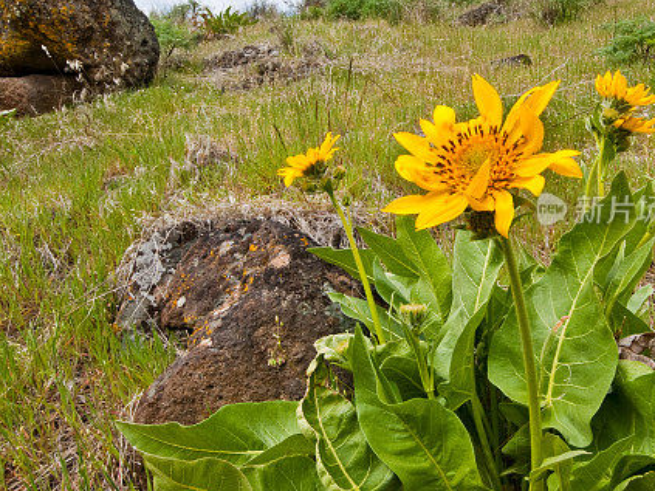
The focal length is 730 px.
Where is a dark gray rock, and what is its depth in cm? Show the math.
Location: (229, 309)
Opposite edges: (130, 417), (335, 234)
Size in the image = sqrt((335 - 130)^2 + (417 - 234)^2) = 275 px
Real size ≈ 37.0 cm
Distance = focal length * real size / size in the image = 730 * 37.0 / 275 = 98.2 cm
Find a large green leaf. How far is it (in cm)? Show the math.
Location: (572, 321)
Opposite edges: (544, 423), (618, 175)
Size in the image = sqrt((618 - 544)^2 + (423 - 175)^2) = 259 px
Real size ≈ 23.6 cm
Distance = focal length * real size / size in the image = 730 * 23.6 / 259 = 66.5 cm
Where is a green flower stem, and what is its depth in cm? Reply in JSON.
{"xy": [533, 415], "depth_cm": 53.8}
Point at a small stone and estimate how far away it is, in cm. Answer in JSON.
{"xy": [27, 93], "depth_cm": 342.3}
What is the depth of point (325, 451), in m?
0.67
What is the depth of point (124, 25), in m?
3.60
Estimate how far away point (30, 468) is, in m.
0.89
